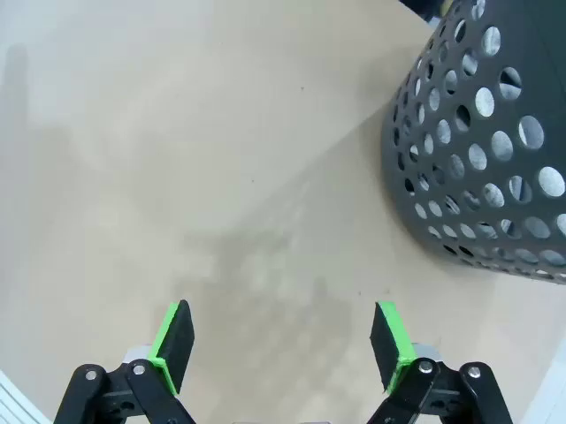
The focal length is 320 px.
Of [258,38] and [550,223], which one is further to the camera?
[258,38]

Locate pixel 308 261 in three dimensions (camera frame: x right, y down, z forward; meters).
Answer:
(0.019, 0.032, 0.245)

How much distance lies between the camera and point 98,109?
0.754ft

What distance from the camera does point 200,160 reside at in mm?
240

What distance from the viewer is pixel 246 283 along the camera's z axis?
0.235m

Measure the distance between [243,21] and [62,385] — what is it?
0.366 metres

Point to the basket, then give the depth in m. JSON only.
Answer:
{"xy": [478, 158], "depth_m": 0.142}

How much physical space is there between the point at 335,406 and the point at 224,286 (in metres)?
0.138

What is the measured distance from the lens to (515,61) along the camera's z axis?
0.309 feet

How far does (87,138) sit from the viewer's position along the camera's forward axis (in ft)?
0.740

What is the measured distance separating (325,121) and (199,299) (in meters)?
0.177

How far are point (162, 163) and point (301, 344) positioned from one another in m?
0.177

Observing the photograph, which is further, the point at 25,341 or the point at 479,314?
the point at 479,314

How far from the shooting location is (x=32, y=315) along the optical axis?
199 millimetres

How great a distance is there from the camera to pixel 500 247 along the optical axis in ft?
0.509

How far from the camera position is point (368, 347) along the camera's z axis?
0.246m

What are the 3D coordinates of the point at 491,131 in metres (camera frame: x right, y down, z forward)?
(0.099, -0.043, 0.126)

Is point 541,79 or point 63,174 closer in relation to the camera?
point 541,79
